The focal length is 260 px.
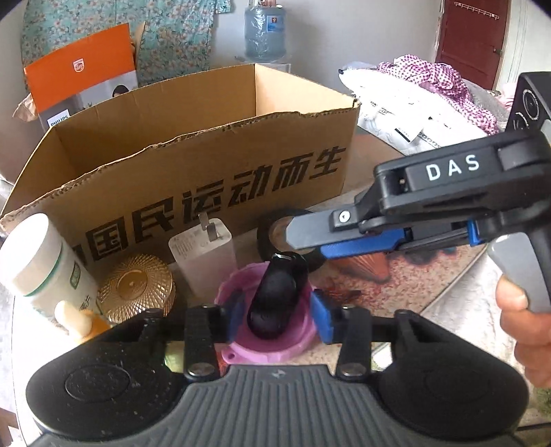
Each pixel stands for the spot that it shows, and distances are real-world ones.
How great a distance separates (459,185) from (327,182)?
0.186 m

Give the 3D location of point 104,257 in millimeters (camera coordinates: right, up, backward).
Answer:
(-136, -18, -170)

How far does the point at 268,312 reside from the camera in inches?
5.76

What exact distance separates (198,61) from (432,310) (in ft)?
5.777

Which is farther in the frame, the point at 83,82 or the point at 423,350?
the point at 83,82

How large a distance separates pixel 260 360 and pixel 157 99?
0.339m

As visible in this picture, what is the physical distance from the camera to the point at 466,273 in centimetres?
21.8

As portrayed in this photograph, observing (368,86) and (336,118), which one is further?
(368,86)

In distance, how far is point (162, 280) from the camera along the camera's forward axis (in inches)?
6.23

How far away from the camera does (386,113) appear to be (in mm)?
524

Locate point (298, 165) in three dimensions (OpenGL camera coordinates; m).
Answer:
(0.019, 0.059, -0.216)

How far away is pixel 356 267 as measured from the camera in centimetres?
21.9

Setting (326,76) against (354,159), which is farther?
(326,76)

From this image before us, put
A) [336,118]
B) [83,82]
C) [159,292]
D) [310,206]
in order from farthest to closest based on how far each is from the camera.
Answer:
[83,82] > [310,206] > [336,118] > [159,292]

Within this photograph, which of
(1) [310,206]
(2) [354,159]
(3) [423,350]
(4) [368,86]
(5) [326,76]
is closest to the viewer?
(3) [423,350]

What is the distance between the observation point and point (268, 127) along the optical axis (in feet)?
0.567

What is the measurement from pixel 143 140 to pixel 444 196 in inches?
14.58

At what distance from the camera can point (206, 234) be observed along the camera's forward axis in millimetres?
178

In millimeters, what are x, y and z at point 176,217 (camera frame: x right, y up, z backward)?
(-77, 13, -187)

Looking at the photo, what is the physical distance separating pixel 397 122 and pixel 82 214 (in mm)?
591

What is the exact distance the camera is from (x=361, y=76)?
0.534 metres

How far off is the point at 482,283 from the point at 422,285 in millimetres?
97

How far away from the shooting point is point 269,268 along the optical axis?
16.3cm
